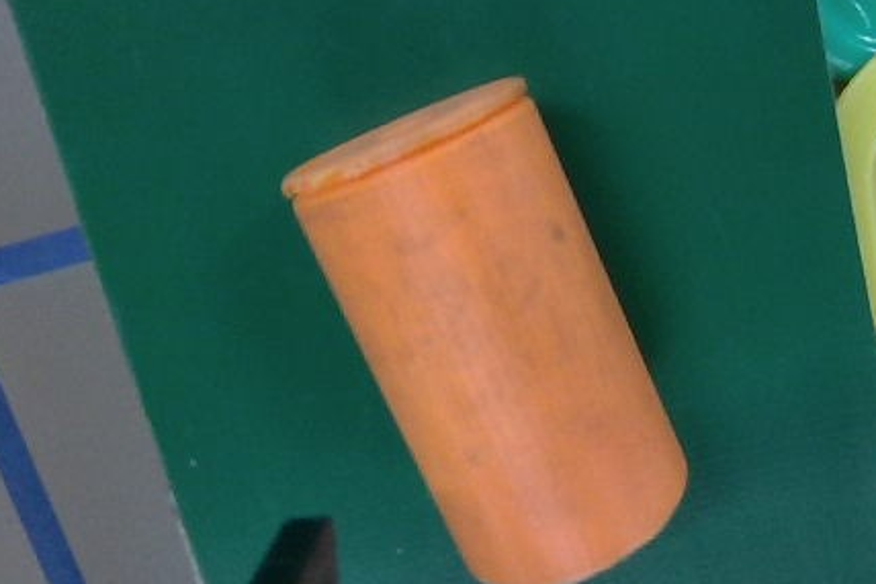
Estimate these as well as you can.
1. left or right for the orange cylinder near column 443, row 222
left
